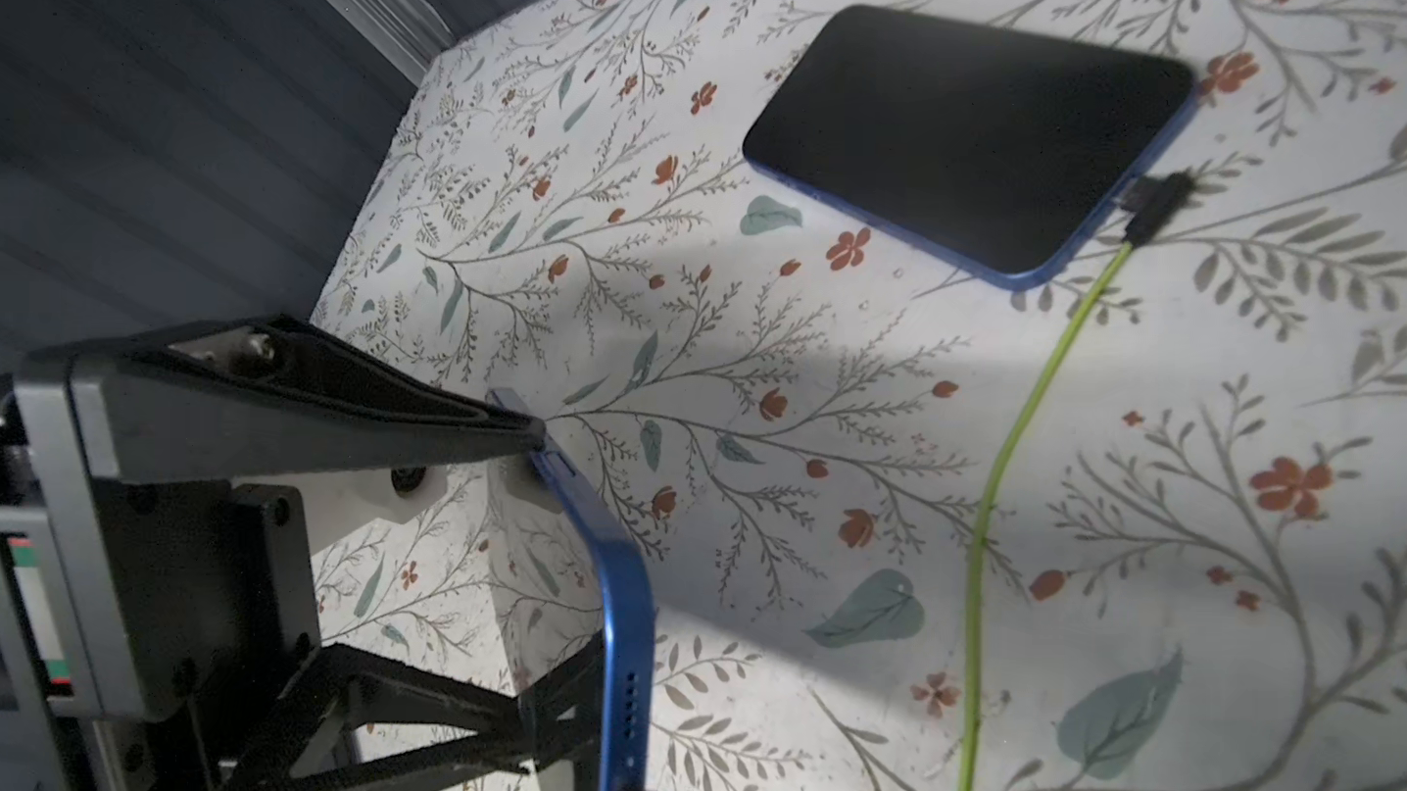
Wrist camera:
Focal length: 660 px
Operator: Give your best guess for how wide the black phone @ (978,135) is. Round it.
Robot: 0.08 m
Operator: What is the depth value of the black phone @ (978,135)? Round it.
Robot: 0.22 m
